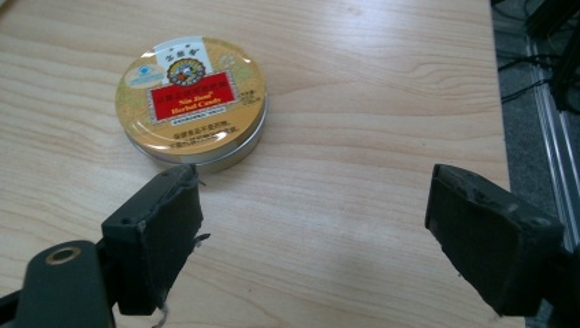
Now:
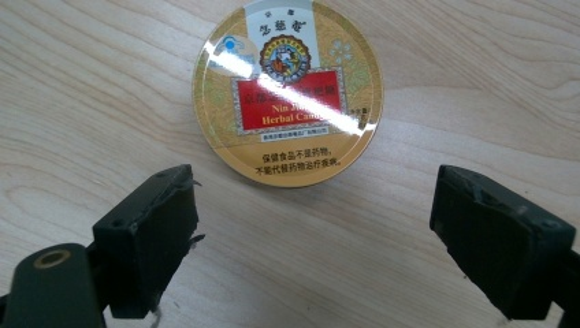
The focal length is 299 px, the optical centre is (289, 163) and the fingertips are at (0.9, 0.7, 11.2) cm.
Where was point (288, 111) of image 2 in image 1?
[191, 102]
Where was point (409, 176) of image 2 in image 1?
[319, 151]
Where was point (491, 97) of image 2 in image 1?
[366, 85]
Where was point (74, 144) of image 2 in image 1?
[20, 178]
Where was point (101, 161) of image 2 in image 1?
[43, 188]
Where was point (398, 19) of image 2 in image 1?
[279, 51]
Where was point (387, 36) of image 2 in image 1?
[273, 62]
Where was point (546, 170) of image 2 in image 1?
[432, 125]
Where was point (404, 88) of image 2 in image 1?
[295, 91]
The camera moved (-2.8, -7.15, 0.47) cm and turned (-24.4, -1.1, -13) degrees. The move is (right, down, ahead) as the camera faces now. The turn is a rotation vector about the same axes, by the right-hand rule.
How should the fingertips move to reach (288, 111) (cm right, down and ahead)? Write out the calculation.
In image 1: (191, 102)
Lens distortion: small
Without the rotation = (191, 102) rotated by (24.4, 1.1, 13) degrees = (212, -79)
Parallax in y = -79 − 111 = -190 px
Pixels from centre = -79 − 163 = -242 px
Depth = (focal length × move down − pixels from centre × move ahead) / parallax = (299 × (-7.15) − (-242) × 0.47) / (-190) = (-2137.85 − (-113.74)) / (-190) = -2024.11 / (-190) = 10.7 cm
Right of the camera = (x − centre x) × depth / focal length = (288 − 289) × 10.7 / 299 = 0.0 cm
Down from the camera = (y − centre y) × depth / focal length = (111 − 163) × 10.7 / 299 = -1.9 cm
From the fingertips = (right, down, depth) − fingertips = (0.0, -1.9, 10.7) − (0.9, 0.7, 11.2) = (-0.9, -2.6, -0.5) cm
Between the fingers? no
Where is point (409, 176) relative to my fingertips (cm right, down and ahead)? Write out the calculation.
In image 1: (319, 151)
Lens distortion: small
Without the rotation = (319, 151) rotated by (24.4, 1.1, 13) degrees = (346, 23)
Parallax in y = 23 − 176 = -153 px
Pixels from centre = 23 − 163 = -140 px
Depth = (focal length × move down − pixels from centre × move ahead) / parallax = (299 × (-7.15) − (-140) × 0.47) / (-153) = (-2137.85 − (-65.8)) / (-153) = -2072.05 / (-153) = 13.5 cm
Right of the camera = (x − centre x) × depth / focal length = (409 − 289) × 13.5 / 299 = 5.4 cm
Down from the camera = (y − centre y) × depth / focal length = (176 − 163) × 13.5 / 299 = 0.6 cm
From the fingertips = (right, down, depth) − fingertips = (5.4, 0.6, 13.5) − (0.9, 0.7, 11.2) = (4.5, -0.1, 2.3) cm
Between the fingers? no
